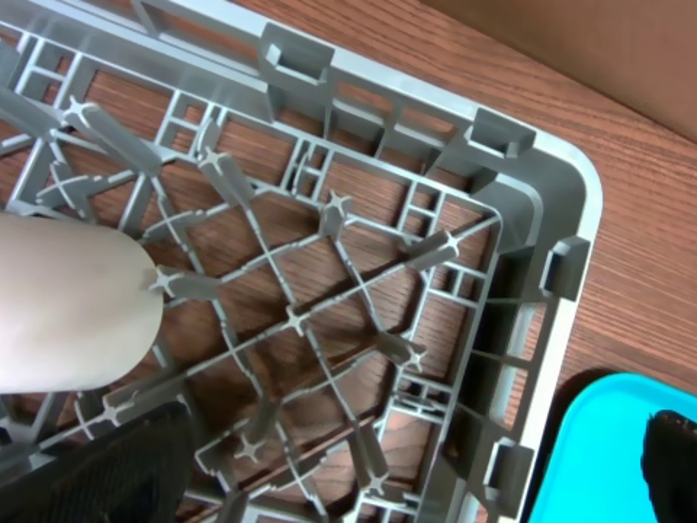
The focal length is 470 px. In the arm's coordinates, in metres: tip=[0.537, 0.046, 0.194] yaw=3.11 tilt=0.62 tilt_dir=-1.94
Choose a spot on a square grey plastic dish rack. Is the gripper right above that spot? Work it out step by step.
Square grey plastic dish rack: pixel (530, 191)
Going straight down, the gripper lands at: (344, 357)
Offset right in the picture ≈ 0.092 m
Offset up in the picture ≈ 0.091 m
Picture right, in the arm's axes = (cos(yaw), sin(yaw)) = (cos(3.11), sin(3.11)) = (-1.000, 0.032)
Picture up, in the arm's axes = (-sin(yaw), cos(yaw)) = (-0.032, -1.000)
Move = offset right × picture right + offset up × picture up = 0.092 × (-1.000, 0.032) + 0.091 × (-0.032, -1.000) = (-0.095, -0.088) m
Target = tip + move = (0.537, 0.046) + (-0.095, -0.088) = (0.442, -0.042) m
Length of the move = √((-0.095)² + (-0.088)²) = 0.129 m
Lined up (within 0.02 m)? 0.129 ≥ 0.02, so no
